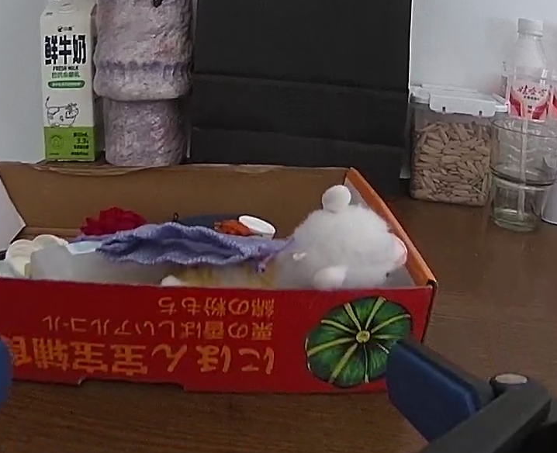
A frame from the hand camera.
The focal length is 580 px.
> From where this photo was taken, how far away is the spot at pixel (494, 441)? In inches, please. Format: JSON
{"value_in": 2.9}
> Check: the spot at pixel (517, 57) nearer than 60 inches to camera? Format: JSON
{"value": true}
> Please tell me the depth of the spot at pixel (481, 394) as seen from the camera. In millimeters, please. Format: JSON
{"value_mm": 95}
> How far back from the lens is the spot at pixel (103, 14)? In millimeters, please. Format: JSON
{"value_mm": 655}
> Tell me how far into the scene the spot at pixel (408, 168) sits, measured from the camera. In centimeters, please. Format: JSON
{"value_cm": 67.9}
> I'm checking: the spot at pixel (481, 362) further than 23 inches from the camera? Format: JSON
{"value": false}
